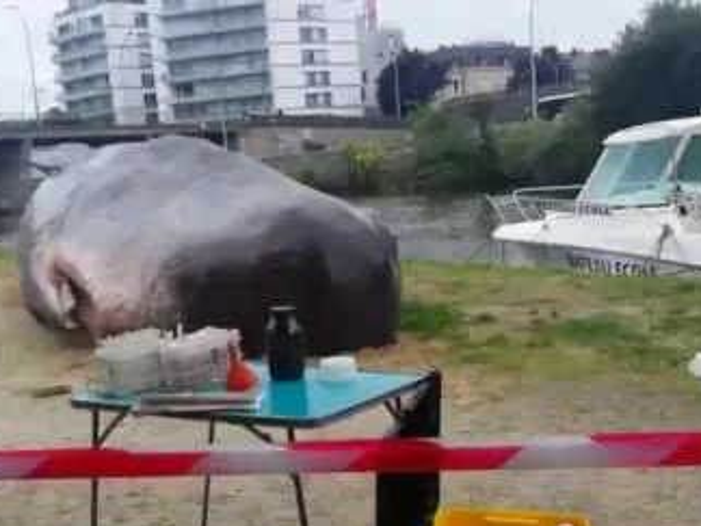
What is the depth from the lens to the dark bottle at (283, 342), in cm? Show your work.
Opposite edges: (283, 305), (287, 381)
Physical size parallel to the image plane ≈ 21.9 cm
Apparent size = √((287 - 283)² + (381 - 305)²) = 76 px
Focal length ≈ 1250 px
Depth = focal length × physical size / apparent size = 1250 × 21.9 / 76 = 360.2 cm
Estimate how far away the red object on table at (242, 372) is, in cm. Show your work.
Opposite edges: (236, 343), (236, 392)
Physical size parallel to the image plane ≈ 13.5 cm
Apparent size = 392 - 343 = 49 px
Depth = focal length × physical size / apparent size = 1250 × 13.5 / 49 = 344.4 cm
